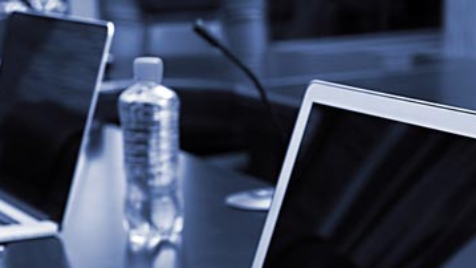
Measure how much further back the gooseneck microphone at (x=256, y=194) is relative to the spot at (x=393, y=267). 0.63 m
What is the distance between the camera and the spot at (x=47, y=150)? 1.72 m
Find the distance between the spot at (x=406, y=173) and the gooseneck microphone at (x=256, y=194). 0.63 m
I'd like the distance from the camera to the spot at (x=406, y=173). 1.21 m
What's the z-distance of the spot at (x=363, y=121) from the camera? 1.26 m
